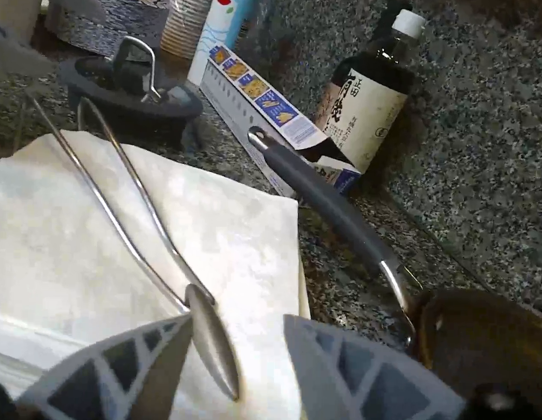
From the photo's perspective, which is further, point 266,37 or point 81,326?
point 266,37

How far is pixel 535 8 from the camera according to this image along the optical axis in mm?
398

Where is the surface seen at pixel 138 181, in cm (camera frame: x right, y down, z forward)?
(-7.6, -1.6, 23.5)

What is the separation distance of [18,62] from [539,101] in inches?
17.48

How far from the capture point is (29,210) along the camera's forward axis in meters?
0.181

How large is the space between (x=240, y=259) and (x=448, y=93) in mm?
382

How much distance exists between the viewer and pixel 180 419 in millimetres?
141

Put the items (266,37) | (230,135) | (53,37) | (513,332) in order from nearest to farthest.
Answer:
1. (513,332)
2. (230,135)
3. (53,37)
4. (266,37)

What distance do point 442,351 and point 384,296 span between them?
0.069m

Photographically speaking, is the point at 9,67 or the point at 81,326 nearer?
the point at 81,326

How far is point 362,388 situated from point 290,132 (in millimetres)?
338

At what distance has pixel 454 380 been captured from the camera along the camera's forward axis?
265 millimetres

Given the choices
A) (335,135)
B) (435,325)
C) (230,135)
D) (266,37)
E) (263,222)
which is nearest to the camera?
(263,222)

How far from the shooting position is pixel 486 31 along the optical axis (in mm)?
444

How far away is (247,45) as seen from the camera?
2.799 feet

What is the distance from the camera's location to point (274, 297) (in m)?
0.200

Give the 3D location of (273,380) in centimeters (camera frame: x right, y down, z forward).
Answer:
(0.2, 6.7, 16.3)

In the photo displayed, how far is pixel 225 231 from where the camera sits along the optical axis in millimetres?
232

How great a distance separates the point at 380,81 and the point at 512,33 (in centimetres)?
15.2

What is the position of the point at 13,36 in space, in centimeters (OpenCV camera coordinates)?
(-11.4, -7.8, 16.8)

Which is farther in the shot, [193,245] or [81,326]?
[193,245]

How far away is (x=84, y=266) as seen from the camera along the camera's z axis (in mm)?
169

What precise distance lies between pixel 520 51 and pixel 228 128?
339 millimetres
